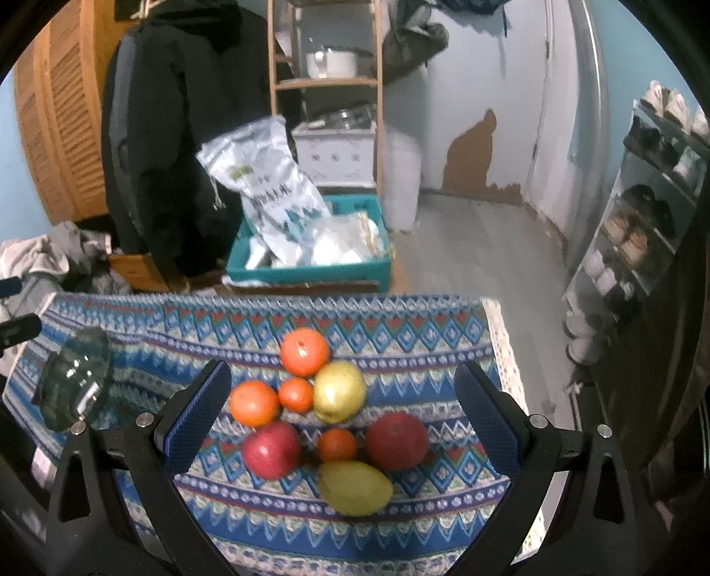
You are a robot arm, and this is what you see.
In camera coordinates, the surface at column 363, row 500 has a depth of 21 cm.
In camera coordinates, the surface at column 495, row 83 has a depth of 99 cm.
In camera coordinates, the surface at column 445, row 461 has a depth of 26 cm.
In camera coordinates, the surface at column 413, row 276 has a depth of 104 cm.
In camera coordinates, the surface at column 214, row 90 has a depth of 48 cm.
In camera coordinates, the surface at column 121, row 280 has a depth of 91 cm.
